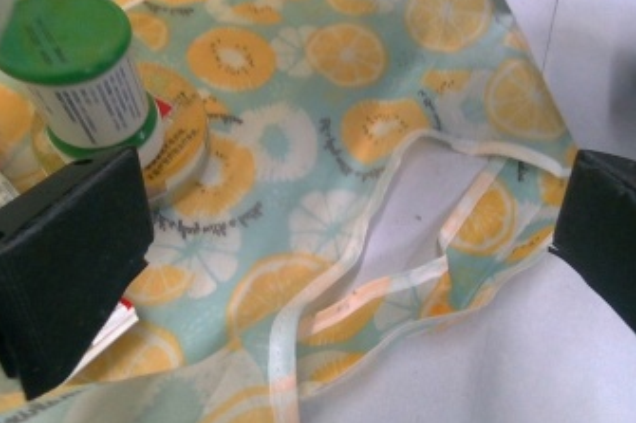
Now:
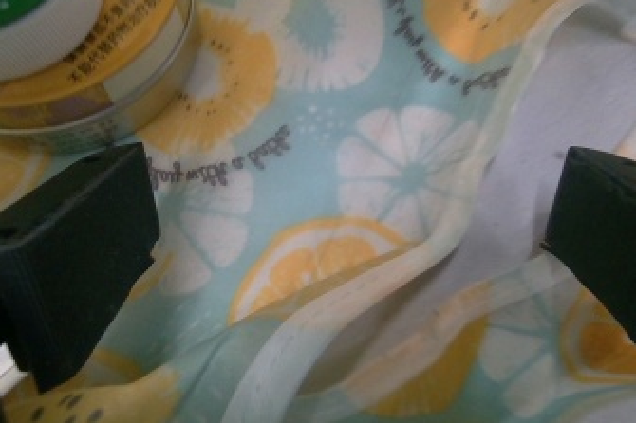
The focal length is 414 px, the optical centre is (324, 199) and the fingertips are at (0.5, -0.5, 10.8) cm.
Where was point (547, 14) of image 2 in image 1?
[404, 139]
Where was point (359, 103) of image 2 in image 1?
[302, 188]
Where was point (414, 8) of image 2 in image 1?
[335, 133]
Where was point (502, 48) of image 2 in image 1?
[382, 156]
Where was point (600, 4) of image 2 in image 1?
[433, 134]
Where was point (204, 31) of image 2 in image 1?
[211, 146]
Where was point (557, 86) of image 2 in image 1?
[416, 177]
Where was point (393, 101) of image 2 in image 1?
[322, 187]
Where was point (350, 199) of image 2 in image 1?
[296, 243]
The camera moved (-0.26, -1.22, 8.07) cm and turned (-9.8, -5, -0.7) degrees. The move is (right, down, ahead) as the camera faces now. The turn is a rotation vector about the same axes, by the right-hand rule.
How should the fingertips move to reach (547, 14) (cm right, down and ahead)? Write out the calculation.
In image 1: (404, 139)
Lens distortion: small
Corrected for the turn = (404, 139) rotated by (9.8, 5, 0.7) degrees = (448, 63)
Disparity in x = 448 - 547 = -99 px
Pixels from centre = 448 - 324 = 124 px
Depth = (focal length * move right - pixels from centre * move ahead) / disparity = (414 * (-0.26) - 124 * 8.07) / (-99) = (-107.64 - 1000.68) / (-99) = -1108.32 / (-99) = 11.2 cm
Right of the camera = (x - centre x) * depth / focal length = (547 - 324) * 11.2 / 414 = 6.0 cm
Down from the camera = (y - centre y) * depth / focal length = (14 - 199) * 11.2 / 414 = -5.0 cm
From the fingertips = (right, down, depth) - fingertips = (6.0, -5.0, 11.2) - (0.5, -0.5, 10.8) = (5.5, -4.5, 0.4) cm
Is that point where the fingertips would close? no
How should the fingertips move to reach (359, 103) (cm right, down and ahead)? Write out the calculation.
In image 1: (302, 188)
Lens distortion: small
Corrected for the turn = (302, 188) rotated by (9.8, 5, 0.7) degrees = (339, 116)
Disparity in x = 339 - 359 = -20 px
Pixels from centre = 339 - 324 = 15 px
Depth = (focal length * move right - pixels from centre * move ahead) / disparity = (414 * (-0.26) - 15 * 8.07) / (-20) = (-107.64 - 121.05) / (-20) = -228.69 / (-20) = 11.4 cm
Right of the camera = (x - centre x) * depth / focal length = (359 - 324) * 11.4 / 414 = 1.0 cm
Down from the camera = (y - centre y) * depth / focal length = (103 - 199) * 11.4 / 414 = -2.6 cm
From the fingertips = (right, down, depth) - fingertips = (1.0, -2.6, 11.4) - (0.5, -0.5, 10.8) = (0.5, -2.1, 0.6) cm
Is that point where the fingertips would close? no
